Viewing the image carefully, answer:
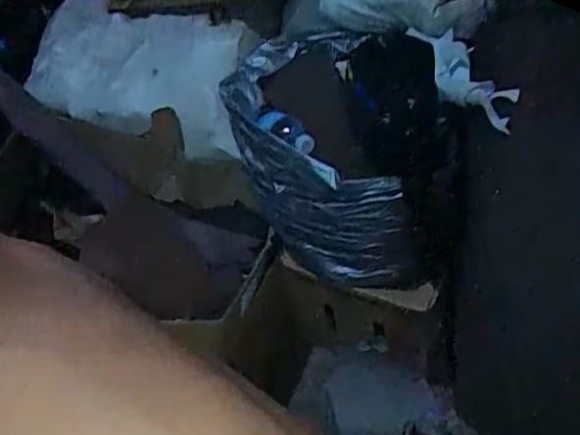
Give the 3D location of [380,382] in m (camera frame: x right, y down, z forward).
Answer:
(0.203, 0.370, 1.370)

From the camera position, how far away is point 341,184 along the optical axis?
3.549ft

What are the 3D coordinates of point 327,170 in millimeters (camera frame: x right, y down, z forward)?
(65, -80, 1058)

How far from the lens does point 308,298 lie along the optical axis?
52.63 inches

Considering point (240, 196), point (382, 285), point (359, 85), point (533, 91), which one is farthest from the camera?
point (240, 196)

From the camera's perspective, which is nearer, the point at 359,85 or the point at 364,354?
the point at 359,85

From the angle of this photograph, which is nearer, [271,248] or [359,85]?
[359,85]

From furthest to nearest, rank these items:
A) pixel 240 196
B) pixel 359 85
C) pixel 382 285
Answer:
pixel 240 196, pixel 382 285, pixel 359 85

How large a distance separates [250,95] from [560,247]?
25.52 inches

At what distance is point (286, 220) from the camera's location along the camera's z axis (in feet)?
4.008

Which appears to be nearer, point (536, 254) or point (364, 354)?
point (536, 254)

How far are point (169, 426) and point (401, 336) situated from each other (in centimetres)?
119.2

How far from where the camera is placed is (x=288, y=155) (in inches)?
41.83

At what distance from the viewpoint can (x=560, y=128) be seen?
1.030 meters

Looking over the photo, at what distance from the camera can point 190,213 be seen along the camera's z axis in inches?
60.94

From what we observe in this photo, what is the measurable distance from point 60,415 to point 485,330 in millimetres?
1185

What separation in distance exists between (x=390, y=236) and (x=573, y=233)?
337 mm

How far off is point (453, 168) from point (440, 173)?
2.6 centimetres

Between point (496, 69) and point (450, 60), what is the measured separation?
10.4 centimetres

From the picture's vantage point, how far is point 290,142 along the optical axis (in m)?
1.050

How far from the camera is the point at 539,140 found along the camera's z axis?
1040 millimetres

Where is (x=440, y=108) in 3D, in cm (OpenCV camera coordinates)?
(27.3, -19.8, 111.0)

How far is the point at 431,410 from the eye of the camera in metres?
1.353
